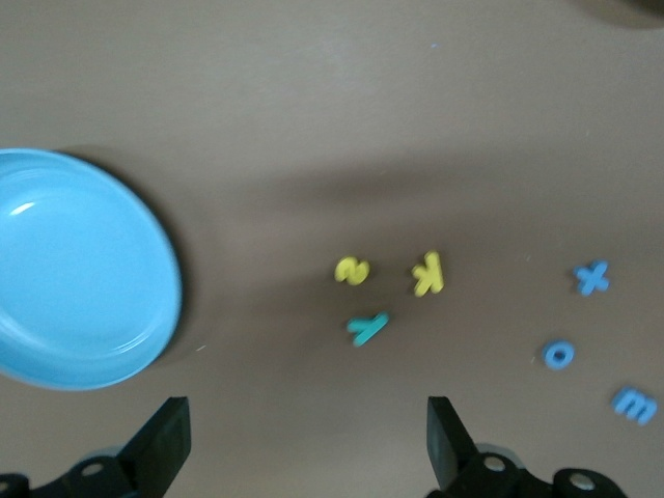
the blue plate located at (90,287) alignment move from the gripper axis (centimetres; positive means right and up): [-19, 2]
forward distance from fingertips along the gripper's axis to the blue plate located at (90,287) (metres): 0.16
